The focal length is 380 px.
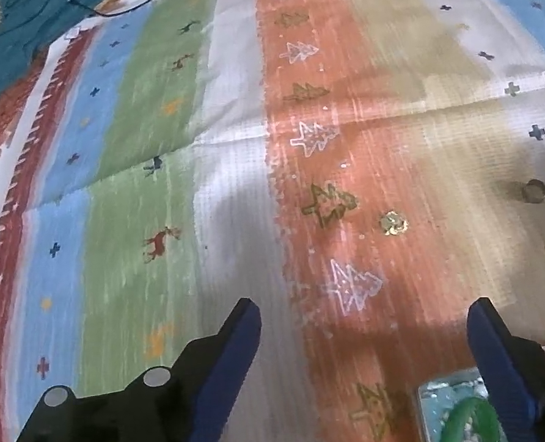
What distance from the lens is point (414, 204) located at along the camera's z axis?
26.0 centimetres

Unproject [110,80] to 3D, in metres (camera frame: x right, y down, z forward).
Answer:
(-0.226, -0.181, 0.447)

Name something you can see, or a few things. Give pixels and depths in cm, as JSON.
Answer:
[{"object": "gold earring", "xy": [393, 223], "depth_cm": 25.5}]

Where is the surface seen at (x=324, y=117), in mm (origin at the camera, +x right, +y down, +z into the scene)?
(43, -91, 319)

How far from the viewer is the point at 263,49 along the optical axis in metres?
0.392

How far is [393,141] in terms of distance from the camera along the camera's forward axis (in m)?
0.290

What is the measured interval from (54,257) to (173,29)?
0.338m

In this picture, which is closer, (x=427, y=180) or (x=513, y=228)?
(x=513, y=228)

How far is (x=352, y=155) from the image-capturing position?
29.3 cm

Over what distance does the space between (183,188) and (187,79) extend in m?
0.158

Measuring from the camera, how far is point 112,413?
77 mm

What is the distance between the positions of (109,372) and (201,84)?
0.964 ft

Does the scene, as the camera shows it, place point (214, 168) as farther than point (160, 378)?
Yes

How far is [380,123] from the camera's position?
0.302m

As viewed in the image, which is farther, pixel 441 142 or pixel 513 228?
pixel 441 142

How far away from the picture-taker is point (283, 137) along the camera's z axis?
31.7 centimetres

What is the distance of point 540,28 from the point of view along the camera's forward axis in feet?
1.059

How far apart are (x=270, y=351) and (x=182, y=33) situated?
0.422m
